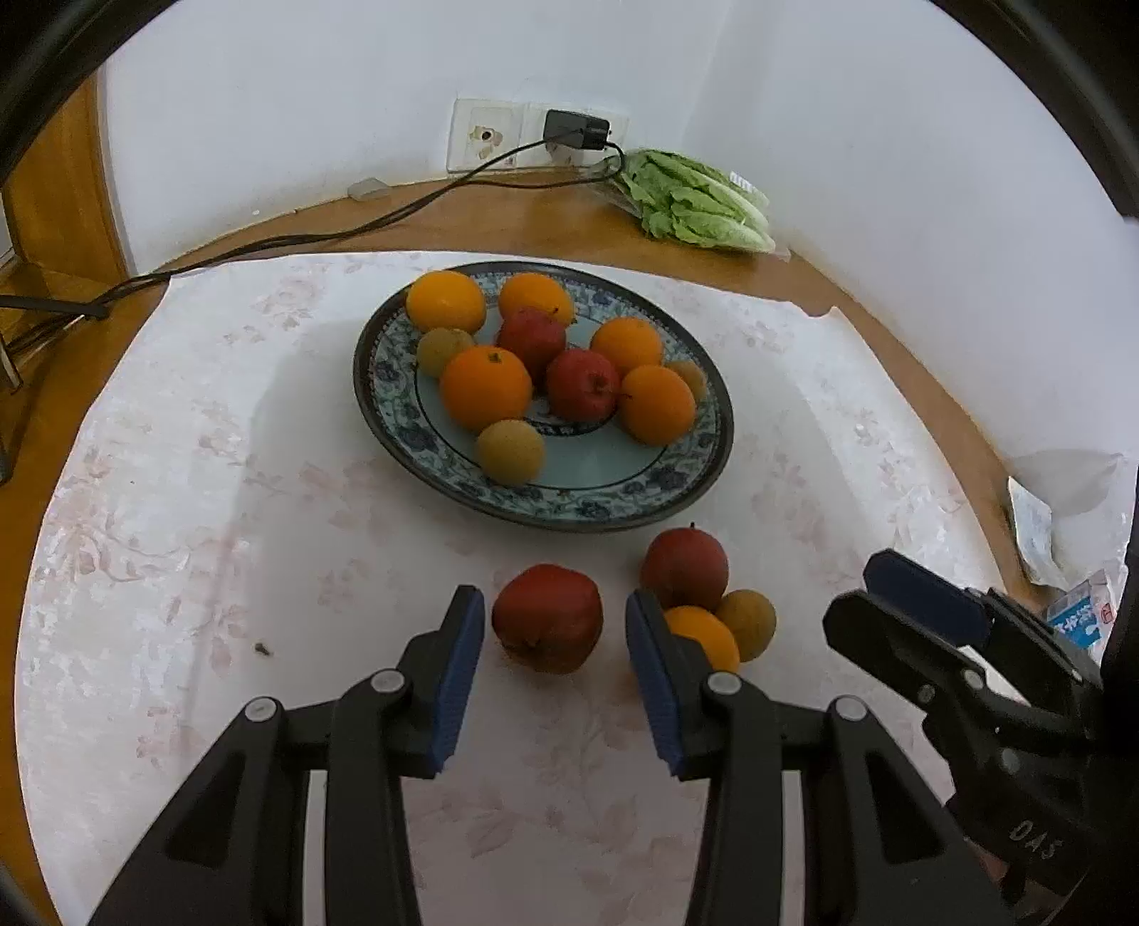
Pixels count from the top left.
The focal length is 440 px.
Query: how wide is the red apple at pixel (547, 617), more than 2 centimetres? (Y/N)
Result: Y
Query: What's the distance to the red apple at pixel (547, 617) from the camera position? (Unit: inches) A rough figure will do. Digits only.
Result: 5
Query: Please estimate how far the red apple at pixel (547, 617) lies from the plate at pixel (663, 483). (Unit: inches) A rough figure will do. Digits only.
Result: 3
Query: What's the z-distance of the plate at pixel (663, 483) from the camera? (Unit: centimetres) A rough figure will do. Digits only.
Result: 17
